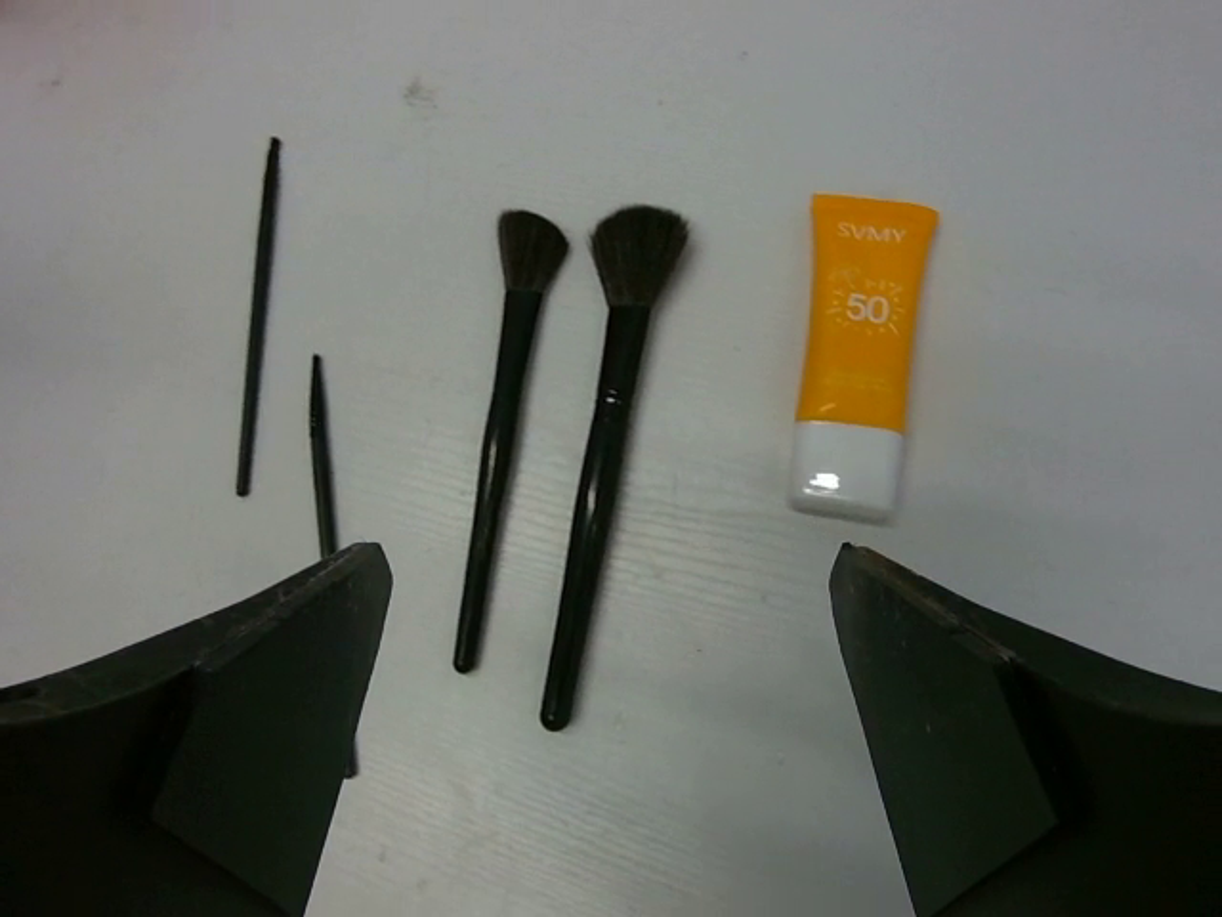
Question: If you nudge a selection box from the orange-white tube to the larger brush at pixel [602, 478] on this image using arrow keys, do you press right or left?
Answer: left

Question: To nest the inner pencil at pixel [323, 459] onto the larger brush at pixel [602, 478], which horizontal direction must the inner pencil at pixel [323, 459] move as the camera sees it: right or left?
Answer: right

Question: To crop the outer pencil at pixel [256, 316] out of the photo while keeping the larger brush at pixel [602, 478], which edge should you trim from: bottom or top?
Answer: top

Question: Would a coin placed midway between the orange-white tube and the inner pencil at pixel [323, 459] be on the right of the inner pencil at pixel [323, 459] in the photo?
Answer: yes

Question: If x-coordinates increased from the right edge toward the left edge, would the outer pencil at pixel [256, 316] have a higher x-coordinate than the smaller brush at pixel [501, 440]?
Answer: yes

